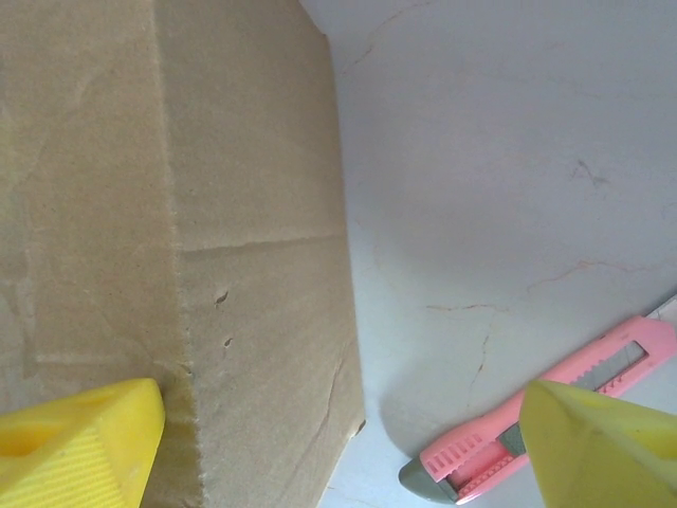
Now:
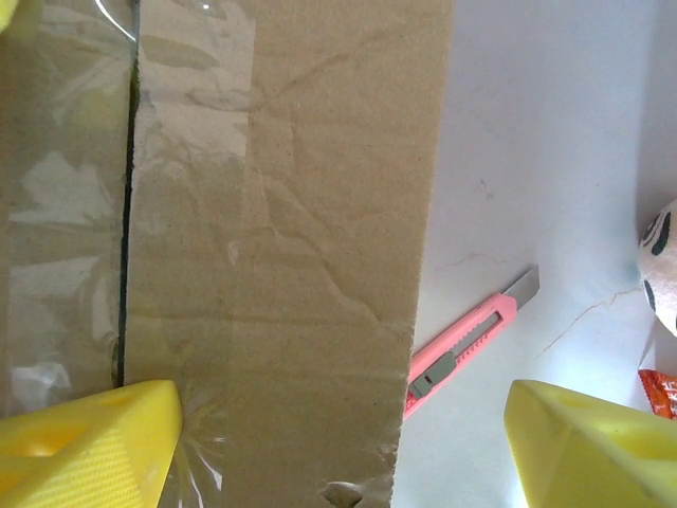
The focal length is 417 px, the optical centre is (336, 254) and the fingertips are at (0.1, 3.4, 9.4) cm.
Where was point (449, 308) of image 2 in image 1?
[558, 339]
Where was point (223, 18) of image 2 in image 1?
out of view
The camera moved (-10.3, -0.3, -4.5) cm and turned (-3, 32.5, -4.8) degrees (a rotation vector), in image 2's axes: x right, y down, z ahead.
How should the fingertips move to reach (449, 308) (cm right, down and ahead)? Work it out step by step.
Match in image 1: (558, 339)
Lens distortion: small
Corrected for the turn = (558, 339) rotated by (3, -32.5, 4.8) degrees = (297, 315)
Shift in x = 297 - 449 = -152 px
Pixels from centre = 297 - 336 = -39 px
Depth = (focal length * move right - pixels from centre * move ahead) / shift = (417 * (-10.3) - (-39) * (-4.5)) / (-152) = (-4295.1 - 175.5) / (-152) = -4470.6 / (-152) = 29.4 cm
Right of the camera = (x - centre x) * depth / focal length = (449 - 336) * 29.4 / 417 = 8.0 cm
Down from the camera = (y - centre y) * depth / focal length = (308 - 254) * 29.4 / 417 = 3.8 cm
Offset = (right, down, depth) - fingertips = (8.0, 3.8, 29.4) - (0.1, 3.4, 9.4) = (7.9, 0.4, 20.0) cm
Would closing now pinch that exact spot? no
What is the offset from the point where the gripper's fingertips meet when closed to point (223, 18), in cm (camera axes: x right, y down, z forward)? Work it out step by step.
Match in image 1: out of view, so can't triangulate
Depth by eye ≈ 8.4 cm
Right of the camera = (x - centre x) * depth / focal length = (223 - 336) * 8.4 / 417 = -2.3 cm
Down from the camera = (y - centre y) * depth / focal length = (18 - 254) * 8.4 / 417 = -4.8 cm
Offset = (right, down, depth) - fingertips = (-2.3, -4.8, 8.4) - (0.1, 3.4, 9.4) = (-2.4, -8.2, -1.0) cm
Would closing now pinch that exact spot? no
